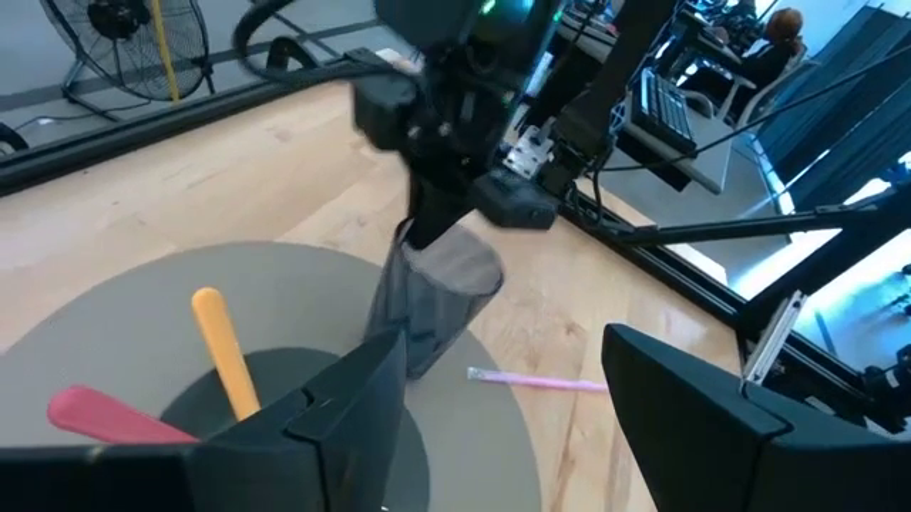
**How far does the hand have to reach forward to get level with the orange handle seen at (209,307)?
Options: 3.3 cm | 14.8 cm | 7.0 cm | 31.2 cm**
14.8 cm

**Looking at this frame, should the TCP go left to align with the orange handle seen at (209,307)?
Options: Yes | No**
Yes

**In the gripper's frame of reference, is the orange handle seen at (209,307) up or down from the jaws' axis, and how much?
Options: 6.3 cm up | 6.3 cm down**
6.3 cm down

